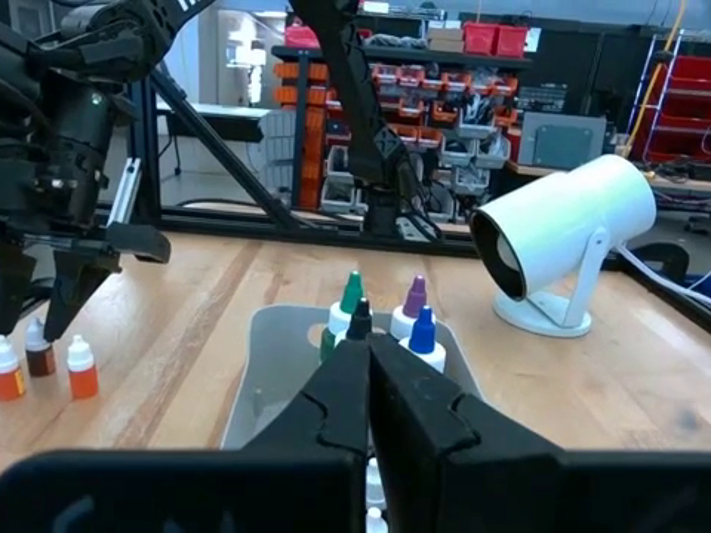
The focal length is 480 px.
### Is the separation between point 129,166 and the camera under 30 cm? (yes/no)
no

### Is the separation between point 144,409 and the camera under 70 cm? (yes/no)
yes

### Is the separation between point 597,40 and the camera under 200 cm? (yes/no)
no

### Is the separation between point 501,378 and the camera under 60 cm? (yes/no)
yes

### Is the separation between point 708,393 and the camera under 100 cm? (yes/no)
yes

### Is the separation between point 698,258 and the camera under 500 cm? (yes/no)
yes

